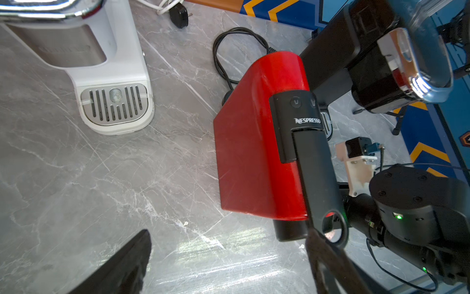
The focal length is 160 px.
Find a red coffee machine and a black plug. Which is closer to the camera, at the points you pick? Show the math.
Red coffee machine: at (278, 183), depth ≈ 16.6 cm
Black plug: at (178, 12), depth ≈ 36.7 cm
Depths: 16.6 < 36.7
Closer: red coffee machine
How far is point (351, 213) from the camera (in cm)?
26.9
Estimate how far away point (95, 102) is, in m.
0.281
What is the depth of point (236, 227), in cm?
31.8
